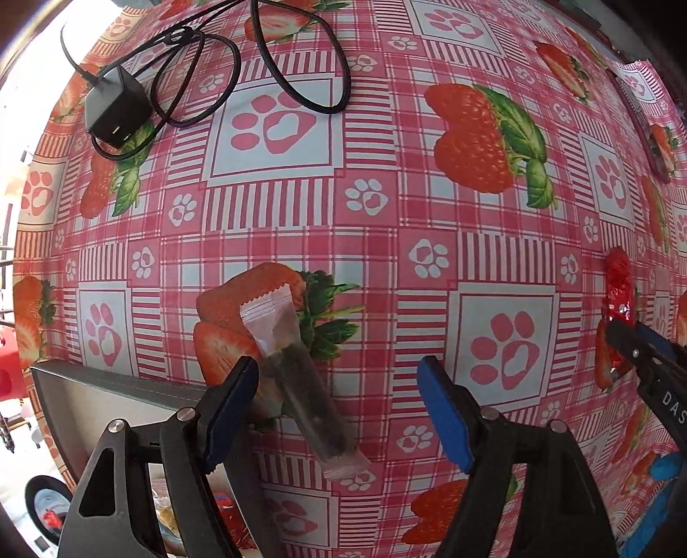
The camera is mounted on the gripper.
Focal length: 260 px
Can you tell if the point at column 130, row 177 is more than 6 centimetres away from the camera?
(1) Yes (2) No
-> (1)
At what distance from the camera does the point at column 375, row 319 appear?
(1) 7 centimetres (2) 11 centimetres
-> (2)
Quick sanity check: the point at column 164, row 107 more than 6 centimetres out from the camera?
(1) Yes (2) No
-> (1)
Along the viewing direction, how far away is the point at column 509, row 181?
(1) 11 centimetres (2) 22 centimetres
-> (1)
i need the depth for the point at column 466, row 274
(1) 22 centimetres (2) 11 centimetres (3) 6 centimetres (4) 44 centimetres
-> (2)
